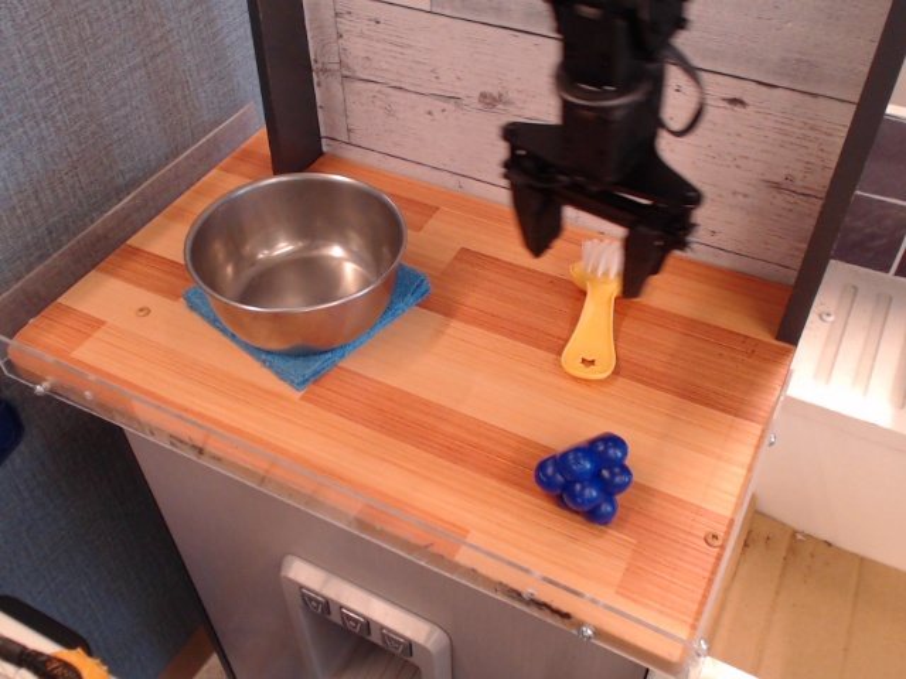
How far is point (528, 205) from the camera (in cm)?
42.6
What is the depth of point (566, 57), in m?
0.355
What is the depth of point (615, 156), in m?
0.378
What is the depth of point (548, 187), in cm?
42.3
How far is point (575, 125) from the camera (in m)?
0.377
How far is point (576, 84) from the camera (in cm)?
36.1
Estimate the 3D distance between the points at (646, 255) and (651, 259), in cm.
0.4
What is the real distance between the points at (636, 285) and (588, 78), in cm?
10.6
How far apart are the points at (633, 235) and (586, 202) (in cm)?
3.2
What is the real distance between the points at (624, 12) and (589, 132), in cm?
5.7
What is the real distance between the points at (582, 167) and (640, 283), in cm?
6.4
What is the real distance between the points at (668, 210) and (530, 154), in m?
0.076
